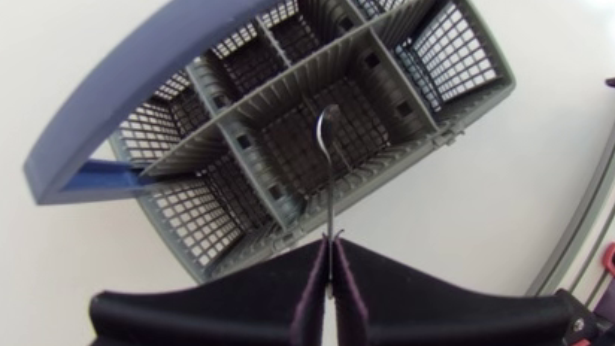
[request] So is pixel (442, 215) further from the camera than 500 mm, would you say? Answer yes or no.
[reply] No.
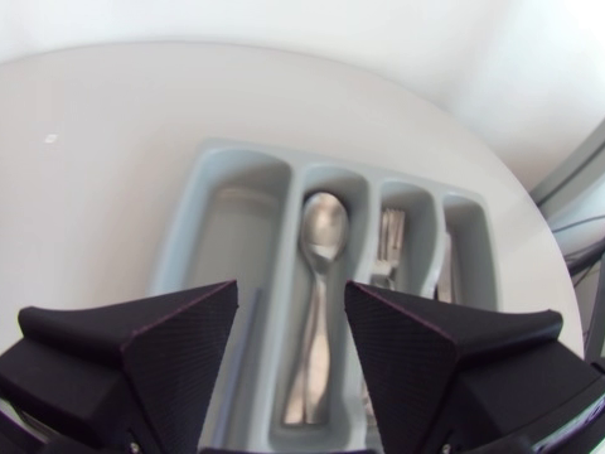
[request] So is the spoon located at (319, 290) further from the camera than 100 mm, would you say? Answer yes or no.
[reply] Yes.
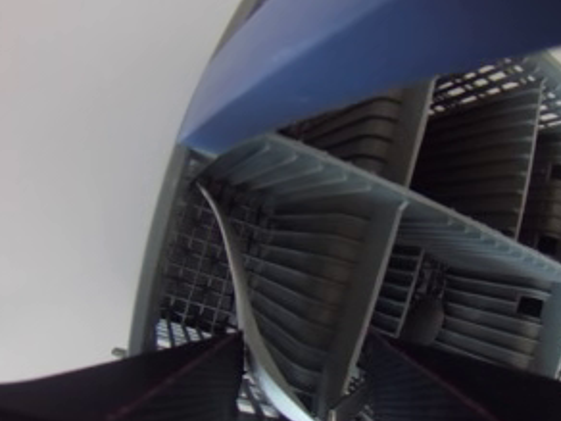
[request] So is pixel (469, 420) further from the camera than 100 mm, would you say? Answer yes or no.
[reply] No.
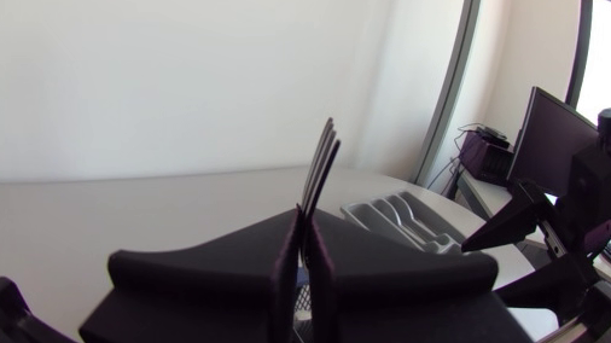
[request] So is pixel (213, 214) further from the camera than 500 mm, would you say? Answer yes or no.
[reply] Yes.
